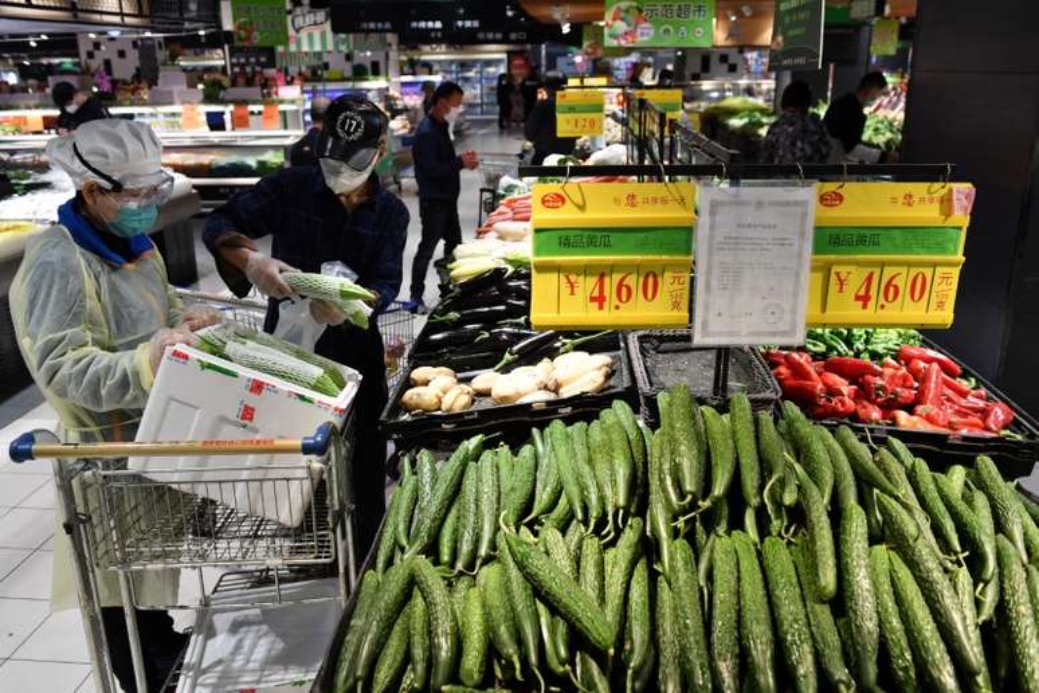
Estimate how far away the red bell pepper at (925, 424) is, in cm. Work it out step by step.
Endpoints: (893, 423), (948, 427)
Real size ≈ 18.1 cm
Apparent size = √((948 − 893)² + (427 − 423)²) = 55 px
Focal length ≈ 850 px
Depth = focal length × real size / apparent size = 850 × 18.1 / 55 = 279.7 cm
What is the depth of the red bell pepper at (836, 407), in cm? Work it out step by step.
Endpoints: (811, 409), (855, 408)
Real size ≈ 15.2 cm
Apparent size = √((855 − 811)² + (409 − 408)²) = 44 px
Depth = focal length × real size / apparent size = 850 × 15.2 / 44 = 293.6 cm
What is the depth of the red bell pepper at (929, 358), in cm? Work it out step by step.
Endpoints: (897, 352), (961, 370)
Real size ≈ 25.4 cm
Apparent size = √((961 − 897)² + (370 − 352)²) = 66 px
Depth = focal length × real size / apparent size = 850 × 25.4 / 66 = 327.1 cm
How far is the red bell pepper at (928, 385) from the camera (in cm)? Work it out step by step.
Endpoints: (934, 363), (929, 408)
Real size ≈ 16.3 cm
Apparent size = √((934 − 929)² + (408 − 363)²) = 45 px
Depth = focal length × real size / apparent size = 850 × 16.3 / 45 = 307.9 cm
